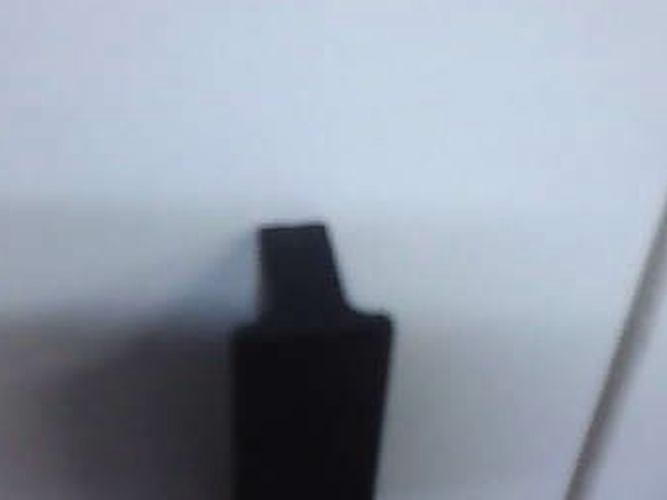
| the spot at 355,22 depth from viewpoint (metres) | 0.061 |
| distance camera to the spot at 555,69 (metres) | 0.066 |
| the spot at 152,113 camera depth (metres) | 0.063 |
| the spot at 345,349 depth (metres) | 0.063 |
| the spot at 10,365 observed depth (metres) | 0.076 |
| the spot at 6,138 → the spot at 345,349 length (metres) | 0.028 |
| depth at the spot at 81,416 (metres) | 0.082 |
